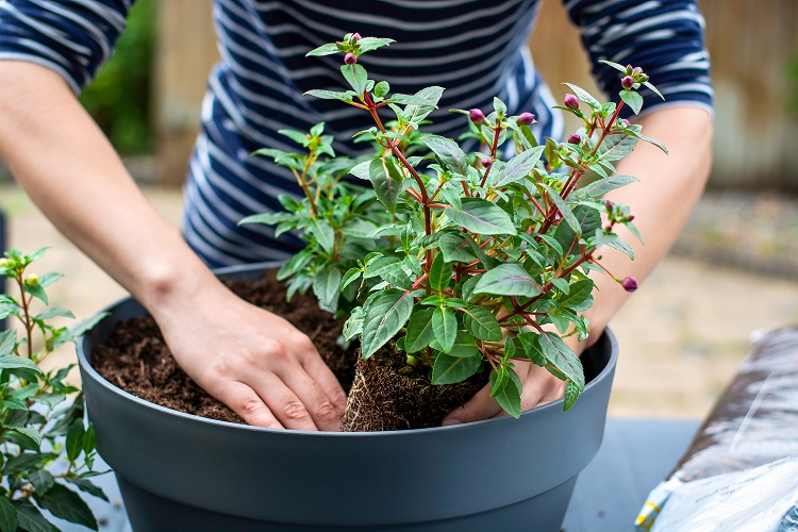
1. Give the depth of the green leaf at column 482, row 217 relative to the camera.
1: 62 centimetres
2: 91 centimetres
2
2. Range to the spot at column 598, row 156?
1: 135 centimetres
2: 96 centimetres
2
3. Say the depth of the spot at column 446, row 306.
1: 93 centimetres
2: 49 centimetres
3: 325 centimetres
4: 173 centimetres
1
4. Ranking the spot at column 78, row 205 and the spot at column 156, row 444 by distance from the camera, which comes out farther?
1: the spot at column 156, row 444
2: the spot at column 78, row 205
2
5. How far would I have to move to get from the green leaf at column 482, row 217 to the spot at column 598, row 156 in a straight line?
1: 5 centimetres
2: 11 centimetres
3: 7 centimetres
2
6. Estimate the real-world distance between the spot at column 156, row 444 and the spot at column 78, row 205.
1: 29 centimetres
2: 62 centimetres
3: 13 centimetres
1
